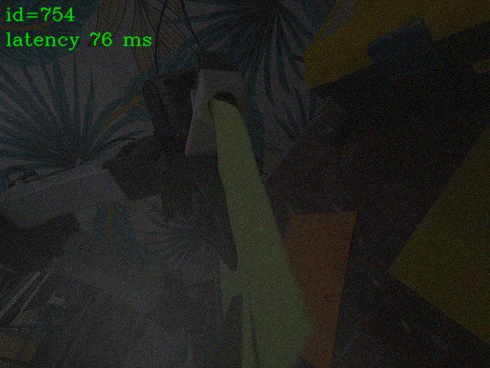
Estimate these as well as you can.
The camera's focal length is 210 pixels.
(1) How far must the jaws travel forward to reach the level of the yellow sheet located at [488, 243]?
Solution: 9.9 cm
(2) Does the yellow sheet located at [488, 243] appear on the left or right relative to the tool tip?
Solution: right
